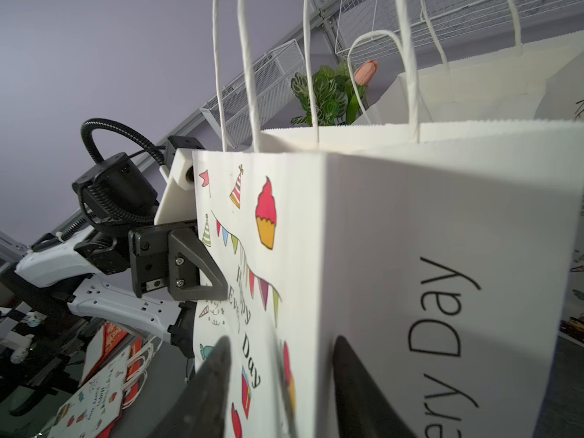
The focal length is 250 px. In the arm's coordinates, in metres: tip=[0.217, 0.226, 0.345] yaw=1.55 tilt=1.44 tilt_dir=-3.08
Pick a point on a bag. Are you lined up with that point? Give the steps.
Bag: pixel (546, 87)
Going straight down, the gripper lands at: (281, 352)
Error right in the picture ≈ 0.215 m
Error up in the picture ≈ 0.173 m
Picture right, in the arm's axes = (cos(yaw), sin(yaw)) = (cos(1.55), sin(1.55)) = (0.021, 1.000)
Picture up, in the arm's axes = (-sin(yaw), cos(yaw)) = (-1.000, 0.021)
Move = error right · picture right + error up · picture up = 0.215 · (0.021, 1.000) + 0.173 · (-1.000, 0.021) = (-0.168, 0.219) m
New position = tip + move = (0.217, 0.226) + (-0.168, 0.219) = (0.049, 0.445) m
Distance to move = √((-0.168)² + 0.219²) = 0.276 m
Lined up (within 0.02 m)? 0.276 ≥ 0.02, so no
